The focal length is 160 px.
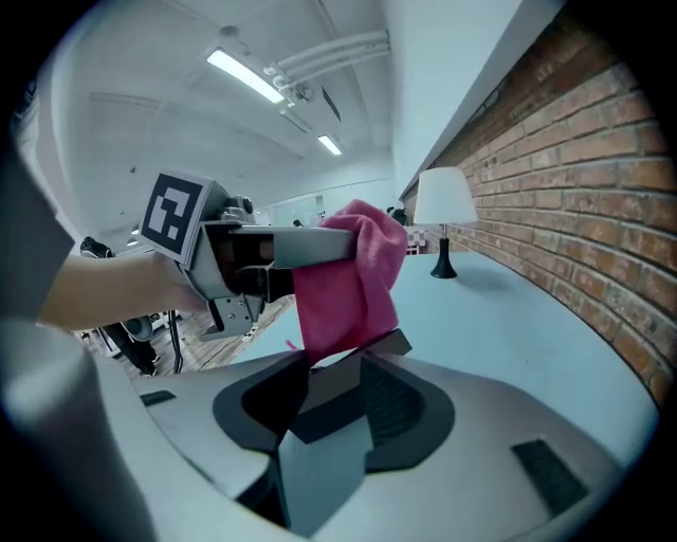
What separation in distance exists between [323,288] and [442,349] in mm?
258

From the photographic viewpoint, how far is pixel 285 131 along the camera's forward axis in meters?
2.693

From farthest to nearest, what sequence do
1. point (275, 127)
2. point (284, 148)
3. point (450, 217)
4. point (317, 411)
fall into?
point (284, 148) > point (275, 127) > point (450, 217) > point (317, 411)

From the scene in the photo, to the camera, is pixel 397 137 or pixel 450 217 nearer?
pixel 450 217

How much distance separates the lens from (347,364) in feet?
0.451

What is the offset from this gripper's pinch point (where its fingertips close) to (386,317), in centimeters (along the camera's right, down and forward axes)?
(5.0, -1.1, 2.5)

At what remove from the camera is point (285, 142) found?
3129 millimetres

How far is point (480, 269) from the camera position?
0.487 metres

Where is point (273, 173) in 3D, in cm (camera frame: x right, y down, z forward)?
(-204.3, -308.3, 445.8)

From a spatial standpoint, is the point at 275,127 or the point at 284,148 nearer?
the point at 275,127

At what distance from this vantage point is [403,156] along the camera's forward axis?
185.6 centimetres

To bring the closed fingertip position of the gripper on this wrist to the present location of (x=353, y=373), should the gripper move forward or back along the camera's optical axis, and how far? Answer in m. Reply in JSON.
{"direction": "forward", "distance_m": 0.026}

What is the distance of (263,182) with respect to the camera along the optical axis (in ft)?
15.031

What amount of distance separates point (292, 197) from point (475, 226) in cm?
497.5

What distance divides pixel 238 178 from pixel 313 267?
5801 mm

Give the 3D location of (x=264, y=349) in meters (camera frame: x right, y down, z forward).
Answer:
(-0.160, 0.180, 0.313)

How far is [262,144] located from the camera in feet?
9.733

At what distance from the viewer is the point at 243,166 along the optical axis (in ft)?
12.451

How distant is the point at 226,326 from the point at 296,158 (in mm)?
5395

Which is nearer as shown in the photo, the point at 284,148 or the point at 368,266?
the point at 368,266

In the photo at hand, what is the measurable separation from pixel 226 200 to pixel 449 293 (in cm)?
52.0

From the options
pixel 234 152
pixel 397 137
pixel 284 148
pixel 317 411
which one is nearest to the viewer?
pixel 317 411

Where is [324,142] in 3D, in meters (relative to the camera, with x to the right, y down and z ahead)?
(-0.256, -2.546, 2.695)

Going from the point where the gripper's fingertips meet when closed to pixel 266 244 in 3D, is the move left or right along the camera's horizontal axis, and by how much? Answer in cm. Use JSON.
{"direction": "left", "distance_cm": 4.9}

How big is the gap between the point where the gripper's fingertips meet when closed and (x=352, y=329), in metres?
0.035

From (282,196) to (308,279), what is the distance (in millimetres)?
5444

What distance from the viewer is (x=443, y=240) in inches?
18.90
